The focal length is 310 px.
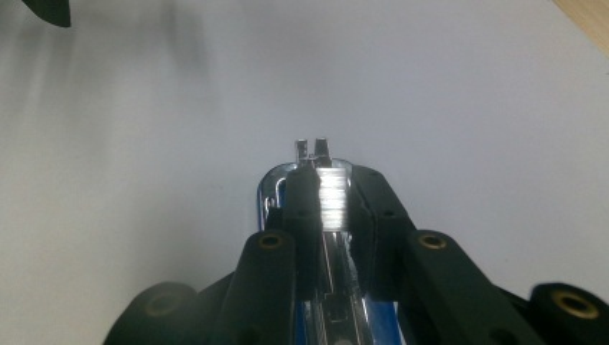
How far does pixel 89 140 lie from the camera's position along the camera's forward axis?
0.631 feet

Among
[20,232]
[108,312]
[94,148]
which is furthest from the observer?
[94,148]

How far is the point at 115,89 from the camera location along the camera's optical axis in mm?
215

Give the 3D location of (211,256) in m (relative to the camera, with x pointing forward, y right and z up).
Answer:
(0.154, -0.045, -0.042)

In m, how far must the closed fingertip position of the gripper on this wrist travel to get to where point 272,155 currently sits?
0.08

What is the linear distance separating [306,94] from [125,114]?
0.392 ft

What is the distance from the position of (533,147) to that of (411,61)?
0.320 ft

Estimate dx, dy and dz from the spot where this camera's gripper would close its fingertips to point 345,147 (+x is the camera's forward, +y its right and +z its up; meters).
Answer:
(0.075, 0.016, 0.021)

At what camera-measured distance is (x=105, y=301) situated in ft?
0.47

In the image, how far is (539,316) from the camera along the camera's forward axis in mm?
56

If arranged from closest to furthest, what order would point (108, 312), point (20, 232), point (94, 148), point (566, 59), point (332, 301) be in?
point (332, 301) → point (108, 312) → point (20, 232) → point (94, 148) → point (566, 59)

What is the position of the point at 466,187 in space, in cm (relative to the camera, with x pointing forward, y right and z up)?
(17.2, 9.0, -0.9)

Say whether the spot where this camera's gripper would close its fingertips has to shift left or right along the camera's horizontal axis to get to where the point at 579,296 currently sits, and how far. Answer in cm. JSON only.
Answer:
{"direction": "right", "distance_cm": 4.1}

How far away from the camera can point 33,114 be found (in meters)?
0.20

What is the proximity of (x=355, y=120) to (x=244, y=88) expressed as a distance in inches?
3.09

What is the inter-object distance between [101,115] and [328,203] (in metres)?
0.18

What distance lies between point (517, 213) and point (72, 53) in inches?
12.53

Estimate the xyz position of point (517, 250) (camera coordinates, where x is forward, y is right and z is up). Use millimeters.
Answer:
(154, 106, -39)

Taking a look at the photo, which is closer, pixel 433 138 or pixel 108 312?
pixel 108 312

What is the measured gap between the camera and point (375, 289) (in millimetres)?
76

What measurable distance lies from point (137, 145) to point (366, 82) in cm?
15.4

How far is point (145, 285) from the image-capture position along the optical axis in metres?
0.15

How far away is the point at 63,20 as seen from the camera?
152mm

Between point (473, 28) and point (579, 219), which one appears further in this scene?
point (473, 28)

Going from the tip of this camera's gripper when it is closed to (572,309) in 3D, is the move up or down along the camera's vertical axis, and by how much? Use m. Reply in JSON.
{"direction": "down", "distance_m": 0.018}

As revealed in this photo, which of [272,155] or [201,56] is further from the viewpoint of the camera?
[201,56]

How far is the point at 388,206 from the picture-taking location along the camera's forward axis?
0.259 ft
